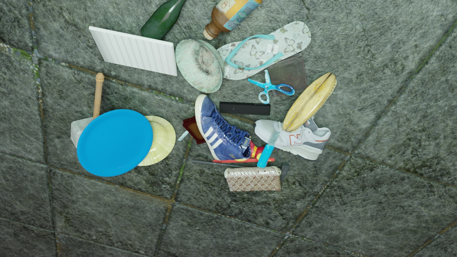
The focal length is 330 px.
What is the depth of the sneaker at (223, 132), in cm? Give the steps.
Edge pixels: (194, 105), (250, 155)
Real size parallel to the image plane ≈ 21.9 cm
Size in pixels = √((250 - 194)² + (155 - 105)²) = 75 px
Distance from the camera = focal length × real size / size in pixels = 330 × 21.9 / 75 = 96.4 cm
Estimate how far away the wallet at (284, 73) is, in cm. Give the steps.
Edge pixels: (290, 56), (299, 92)
Real size parallel to the image plane ≈ 10.1 cm
Size in pixels = √((299 - 290)² + (92 - 56)²) = 37 px
Distance from the camera = focal length × real size / size in pixels = 330 × 10.1 / 37 = 90.1 cm
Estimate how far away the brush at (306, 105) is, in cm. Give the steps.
Edge pixels: (334, 75), (283, 130)
Real size parallel to the image plane ≈ 20.1 cm
Size in pixels = √((334 - 283)² + (130 - 75)²) = 75 px
Distance from the camera = focal length × real size / size in pixels = 330 × 20.1 / 75 = 88.4 cm
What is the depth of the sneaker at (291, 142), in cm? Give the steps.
Edge pixels: (255, 121), (324, 147)
Real size parallel to the image plane ≈ 21.5 cm
Size in pixels = √((324 - 255)² + (147 - 121)²) = 74 px
Distance from the camera = focal length × real size / size in pixels = 330 × 21.5 / 74 = 95.9 cm
